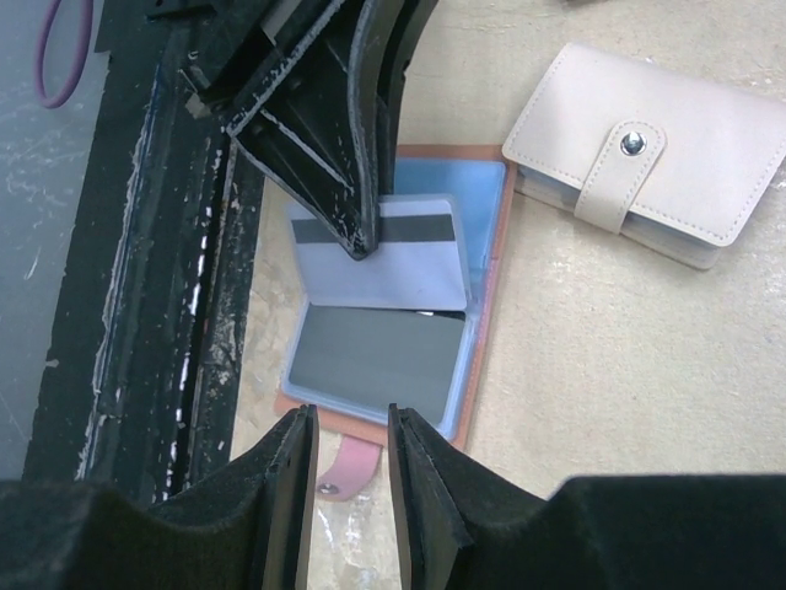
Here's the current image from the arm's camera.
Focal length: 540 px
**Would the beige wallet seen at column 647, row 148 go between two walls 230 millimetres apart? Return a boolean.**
true

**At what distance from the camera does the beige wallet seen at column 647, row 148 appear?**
~224 millimetres

